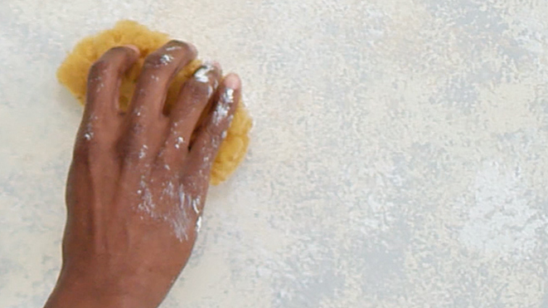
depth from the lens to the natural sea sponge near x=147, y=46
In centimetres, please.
71.5
